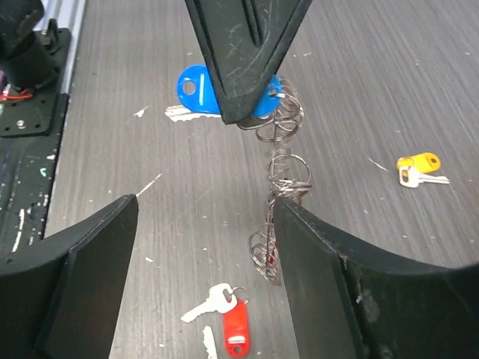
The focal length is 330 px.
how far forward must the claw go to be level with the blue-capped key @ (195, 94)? ~3.9 centimeters
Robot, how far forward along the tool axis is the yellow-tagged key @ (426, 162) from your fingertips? ~15.0 centimeters
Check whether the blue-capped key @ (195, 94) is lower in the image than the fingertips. no
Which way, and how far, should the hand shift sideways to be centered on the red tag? 2.5 centimeters right
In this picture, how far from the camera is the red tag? ~29.5 centimeters
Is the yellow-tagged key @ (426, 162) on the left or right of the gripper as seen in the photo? right
